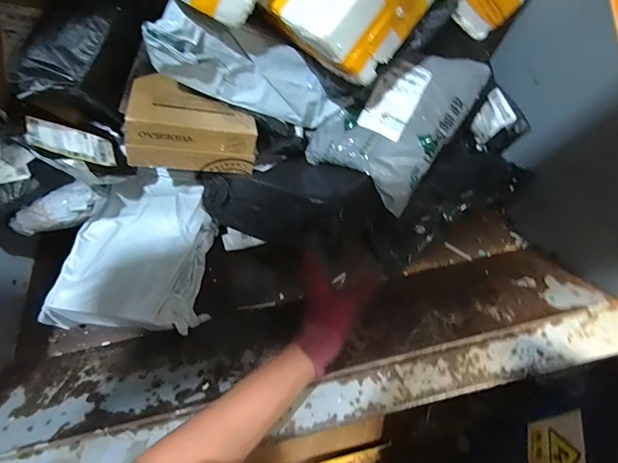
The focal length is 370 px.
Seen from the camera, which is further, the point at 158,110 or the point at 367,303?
the point at 367,303

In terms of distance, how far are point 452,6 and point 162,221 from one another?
0.59 metres

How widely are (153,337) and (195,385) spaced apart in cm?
14.8

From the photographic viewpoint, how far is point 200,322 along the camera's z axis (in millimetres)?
662

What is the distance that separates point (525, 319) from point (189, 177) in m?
0.62

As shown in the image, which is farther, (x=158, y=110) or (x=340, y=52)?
(x=158, y=110)

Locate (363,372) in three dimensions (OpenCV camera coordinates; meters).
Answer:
(0.077, 0.200, 0.521)

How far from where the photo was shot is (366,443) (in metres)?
1.17

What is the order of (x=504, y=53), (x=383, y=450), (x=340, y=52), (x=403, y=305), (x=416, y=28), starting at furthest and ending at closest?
1. (x=383, y=450)
2. (x=504, y=53)
3. (x=403, y=305)
4. (x=416, y=28)
5. (x=340, y=52)

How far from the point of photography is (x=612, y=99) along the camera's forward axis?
1.827ft

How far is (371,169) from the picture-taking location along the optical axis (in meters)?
0.61

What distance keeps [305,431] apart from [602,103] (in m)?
0.66

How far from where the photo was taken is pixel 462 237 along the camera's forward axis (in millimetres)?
754

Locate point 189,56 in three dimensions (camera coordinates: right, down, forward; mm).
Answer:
(-172, -253, 529)

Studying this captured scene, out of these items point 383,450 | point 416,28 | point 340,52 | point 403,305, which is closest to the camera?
point 340,52

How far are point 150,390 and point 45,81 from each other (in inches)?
18.48

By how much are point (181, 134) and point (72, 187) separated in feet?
0.72

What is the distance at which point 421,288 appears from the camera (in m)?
0.66

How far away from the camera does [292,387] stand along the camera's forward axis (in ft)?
1.35

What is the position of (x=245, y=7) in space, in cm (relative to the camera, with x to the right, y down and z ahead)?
(-8.4, -29.9, 48.8)

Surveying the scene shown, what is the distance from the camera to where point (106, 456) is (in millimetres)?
470

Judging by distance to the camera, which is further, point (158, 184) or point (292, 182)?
point (158, 184)

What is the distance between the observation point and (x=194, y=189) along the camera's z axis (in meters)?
0.70
